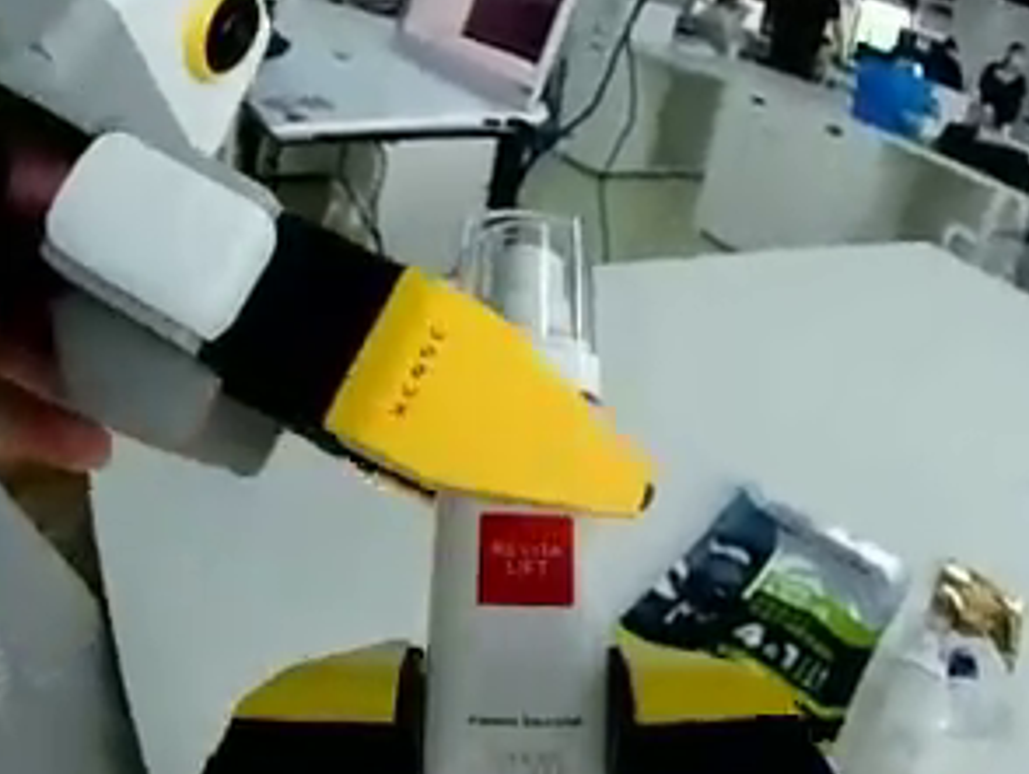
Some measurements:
In reality, the red label at 519,548 is 14 millimetres wide.
As far as I can tell, the red label at 519,548 is 112 millimetres from the camera.
